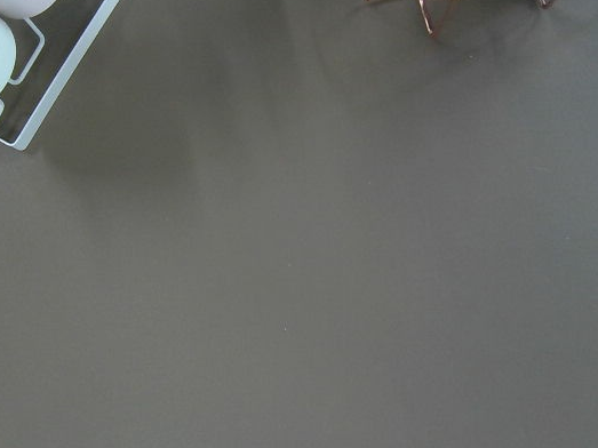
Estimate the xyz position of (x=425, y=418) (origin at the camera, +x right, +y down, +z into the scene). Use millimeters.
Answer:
(91, 139, 377)

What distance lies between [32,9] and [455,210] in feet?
1.044

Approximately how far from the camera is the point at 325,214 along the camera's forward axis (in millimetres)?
400

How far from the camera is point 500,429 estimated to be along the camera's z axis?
14.73 inches

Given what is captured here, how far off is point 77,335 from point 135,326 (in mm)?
45

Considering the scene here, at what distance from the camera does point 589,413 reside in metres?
0.372

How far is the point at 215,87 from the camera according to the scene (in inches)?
16.41

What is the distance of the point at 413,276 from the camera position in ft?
1.282

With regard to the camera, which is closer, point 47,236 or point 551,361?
point 551,361

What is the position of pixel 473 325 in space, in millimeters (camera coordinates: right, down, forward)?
(127, 73, 384)

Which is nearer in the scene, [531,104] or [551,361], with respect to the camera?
[551,361]

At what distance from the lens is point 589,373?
1.233ft

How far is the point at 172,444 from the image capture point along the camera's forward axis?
15.13 inches

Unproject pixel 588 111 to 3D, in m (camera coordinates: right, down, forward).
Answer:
(0.217, -0.084, 0.399)

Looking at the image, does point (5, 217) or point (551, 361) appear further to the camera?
point (5, 217)

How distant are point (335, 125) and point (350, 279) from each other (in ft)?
0.388

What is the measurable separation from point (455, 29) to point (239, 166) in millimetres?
197

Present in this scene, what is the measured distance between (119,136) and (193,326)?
159 millimetres

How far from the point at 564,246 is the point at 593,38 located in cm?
16.2

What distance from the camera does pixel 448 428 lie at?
0.376 m

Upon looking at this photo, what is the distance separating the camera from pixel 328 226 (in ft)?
1.307
